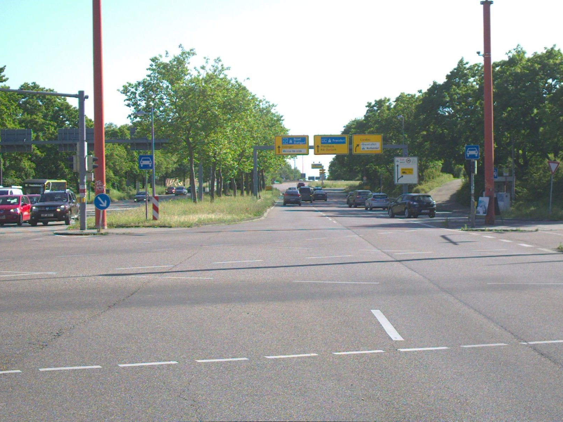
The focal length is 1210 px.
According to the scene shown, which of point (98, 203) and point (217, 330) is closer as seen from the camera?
point (217, 330)

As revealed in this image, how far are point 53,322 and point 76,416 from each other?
589 centimetres

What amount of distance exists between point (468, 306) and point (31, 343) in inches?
252

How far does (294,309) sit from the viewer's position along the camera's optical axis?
1567cm

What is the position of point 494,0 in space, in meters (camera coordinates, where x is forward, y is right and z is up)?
(54.77, 9.69, 9.49)

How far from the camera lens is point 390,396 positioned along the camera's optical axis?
9.25m

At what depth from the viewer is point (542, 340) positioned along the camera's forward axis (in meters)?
12.8

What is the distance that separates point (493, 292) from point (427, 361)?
7.38 m

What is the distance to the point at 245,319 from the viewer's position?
47.6 feet

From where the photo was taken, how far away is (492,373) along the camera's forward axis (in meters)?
10.4

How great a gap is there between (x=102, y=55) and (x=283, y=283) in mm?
30112

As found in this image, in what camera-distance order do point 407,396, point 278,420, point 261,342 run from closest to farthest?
point 278,420, point 407,396, point 261,342

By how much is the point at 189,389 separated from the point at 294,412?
1.35 m

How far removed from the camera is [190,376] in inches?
402

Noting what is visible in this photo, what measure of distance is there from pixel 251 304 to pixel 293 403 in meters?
7.50

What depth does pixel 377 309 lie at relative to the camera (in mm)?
15707

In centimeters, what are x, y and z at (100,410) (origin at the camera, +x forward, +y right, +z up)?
(880, -132, -145)

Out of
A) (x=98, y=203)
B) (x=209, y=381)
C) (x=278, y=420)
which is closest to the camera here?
(x=278, y=420)

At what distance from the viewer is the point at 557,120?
74.0m

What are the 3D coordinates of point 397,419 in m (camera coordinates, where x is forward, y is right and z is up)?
(8.35, 0.80, -1.43)

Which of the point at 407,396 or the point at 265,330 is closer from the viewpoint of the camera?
the point at 407,396

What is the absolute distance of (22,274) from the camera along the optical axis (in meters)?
21.8

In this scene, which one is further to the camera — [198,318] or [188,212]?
[188,212]
